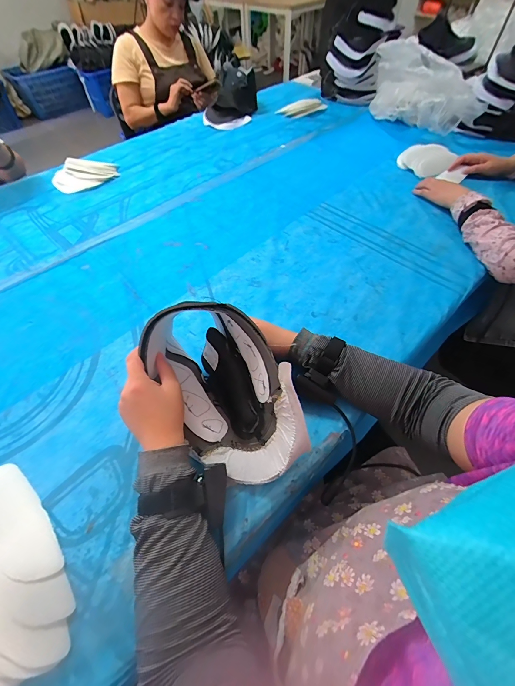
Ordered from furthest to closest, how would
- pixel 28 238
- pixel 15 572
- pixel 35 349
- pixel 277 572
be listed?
pixel 28 238
pixel 35 349
pixel 277 572
pixel 15 572

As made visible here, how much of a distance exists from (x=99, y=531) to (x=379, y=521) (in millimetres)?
353

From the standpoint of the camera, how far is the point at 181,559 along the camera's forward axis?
322 mm

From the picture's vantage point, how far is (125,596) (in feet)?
1.179

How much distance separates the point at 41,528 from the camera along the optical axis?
0.398 metres

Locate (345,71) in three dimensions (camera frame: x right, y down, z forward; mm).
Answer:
(334, -1031, 1153)

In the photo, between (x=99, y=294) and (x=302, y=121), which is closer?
(x=99, y=294)

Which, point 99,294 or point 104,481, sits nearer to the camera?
point 104,481

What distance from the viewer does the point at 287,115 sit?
119.5 centimetres

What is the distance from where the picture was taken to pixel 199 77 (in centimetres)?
144.5

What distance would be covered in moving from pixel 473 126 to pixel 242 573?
62.39 inches

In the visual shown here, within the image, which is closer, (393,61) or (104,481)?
(104,481)

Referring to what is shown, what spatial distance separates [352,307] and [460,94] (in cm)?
99.4

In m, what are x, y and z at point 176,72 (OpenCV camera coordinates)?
(-0.372, -1.248, 1.401)

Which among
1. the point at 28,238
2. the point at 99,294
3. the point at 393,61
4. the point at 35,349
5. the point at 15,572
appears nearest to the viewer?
the point at 15,572

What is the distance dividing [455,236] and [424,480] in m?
0.586

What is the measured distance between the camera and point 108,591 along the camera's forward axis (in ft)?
1.192

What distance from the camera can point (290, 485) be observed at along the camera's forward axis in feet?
1.396

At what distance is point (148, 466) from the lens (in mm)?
360

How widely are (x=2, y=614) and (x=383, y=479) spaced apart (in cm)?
58.4

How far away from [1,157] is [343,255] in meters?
1.220

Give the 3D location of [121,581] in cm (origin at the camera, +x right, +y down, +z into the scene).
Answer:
(-16.5, 28.8, 36.8)

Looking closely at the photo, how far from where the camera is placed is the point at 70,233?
79.6 cm
